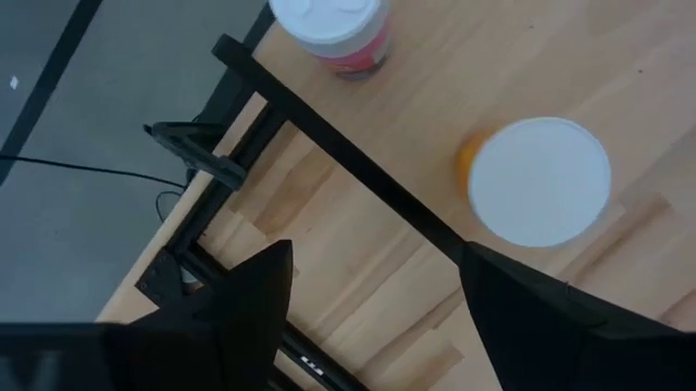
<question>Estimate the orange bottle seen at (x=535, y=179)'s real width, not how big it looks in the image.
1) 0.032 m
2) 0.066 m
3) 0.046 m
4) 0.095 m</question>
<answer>3)</answer>
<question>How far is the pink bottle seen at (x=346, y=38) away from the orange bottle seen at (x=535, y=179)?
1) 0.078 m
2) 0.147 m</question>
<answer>1)</answer>
